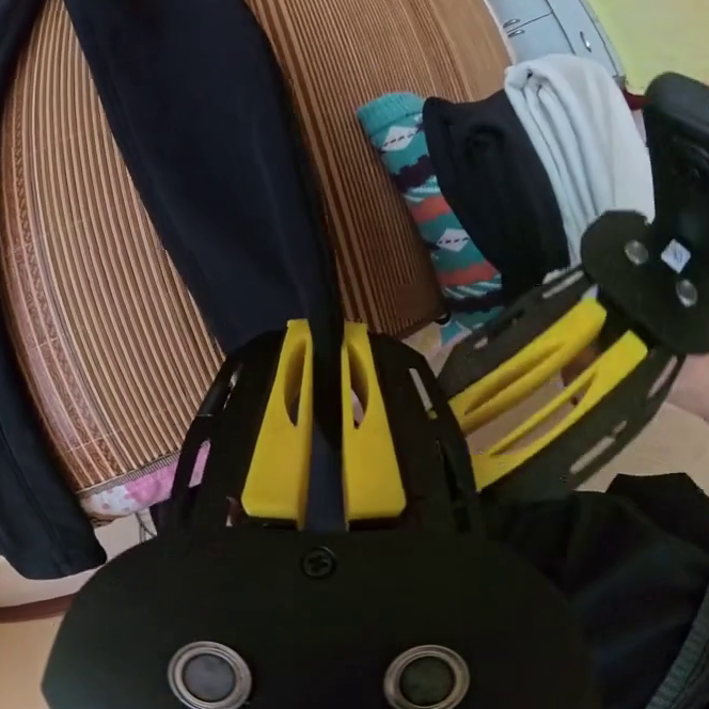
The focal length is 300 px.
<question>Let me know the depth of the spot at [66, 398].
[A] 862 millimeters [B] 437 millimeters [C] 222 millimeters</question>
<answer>C</answer>
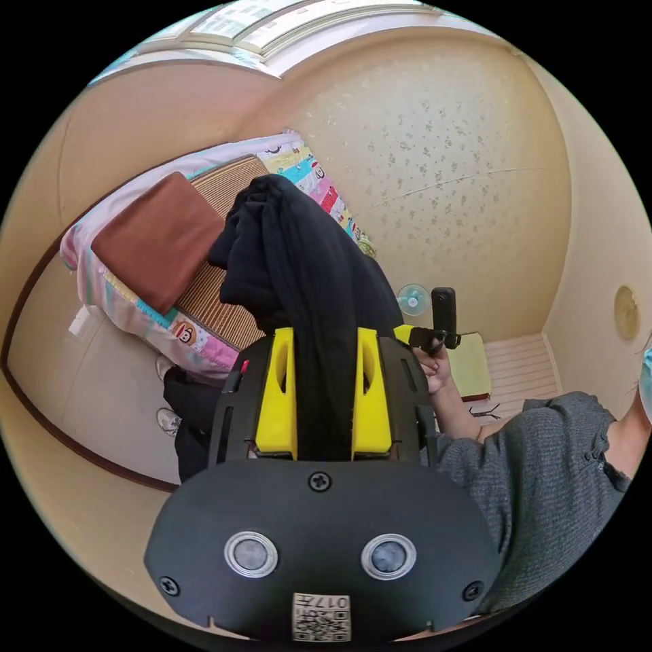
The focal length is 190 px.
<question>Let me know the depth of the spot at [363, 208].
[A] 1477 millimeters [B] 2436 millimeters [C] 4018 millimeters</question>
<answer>A</answer>
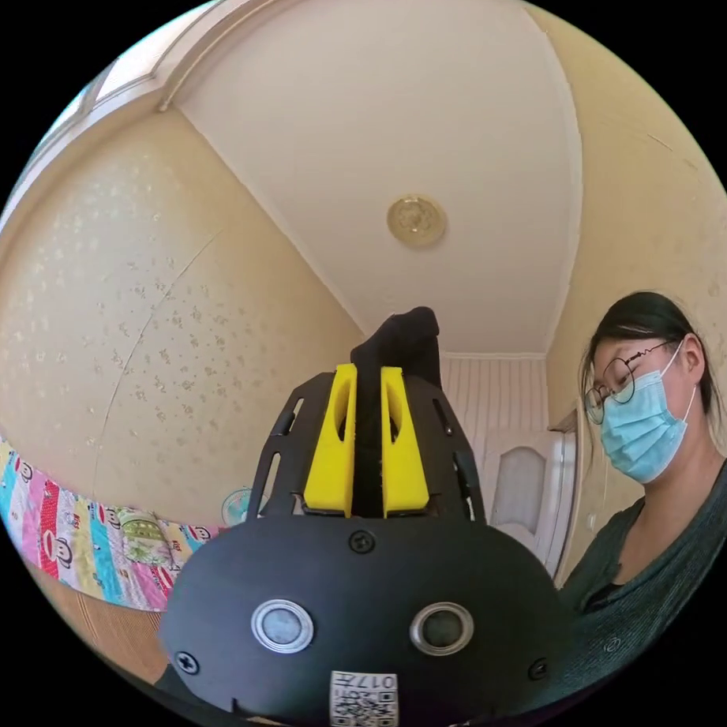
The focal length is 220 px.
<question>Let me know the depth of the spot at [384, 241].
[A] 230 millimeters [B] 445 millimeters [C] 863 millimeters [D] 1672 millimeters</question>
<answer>D</answer>
